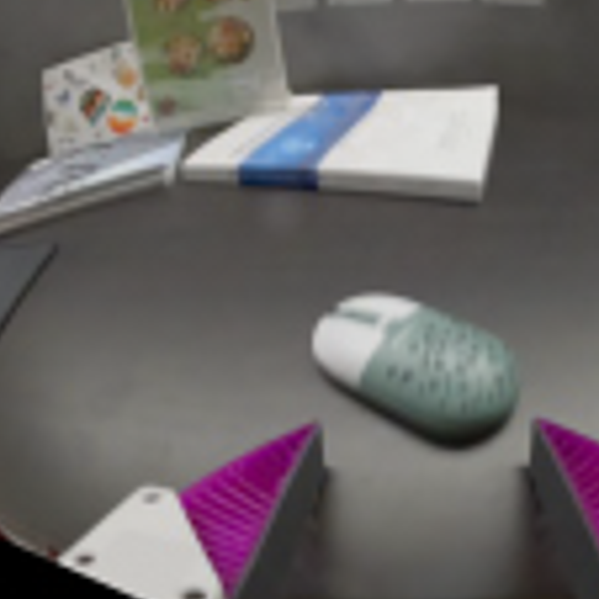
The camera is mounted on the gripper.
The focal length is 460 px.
<question>What depth does the camera see the surface at (156, 569) at? A rough figure will do.</question>
<answer>About 8 cm</answer>
<question>How far off is the surface at (453, 39) from whoever took this picture? A rough figure will do.</question>
<answer>About 52 cm</answer>
<question>i need the depth for the surface at (315, 559)
A rough figure will do.</question>
<answer>About 16 cm</answer>
<question>Which is the far one, the surface at (490, 553) or the surface at (230, 13)?</question>
<answer>The surface at (230, 13)</answer>
<question>Of the surface at (400, 103) and the surface at (490, 161), which one is farther from the camera?</question>
<answer>The surface at (400, 103)</answer>
<question>Straight-line distance, the surface at (315, 559) to the surface at (490, 553)? A rough figure will do.</question>
<answer>About 7 cm</answer>
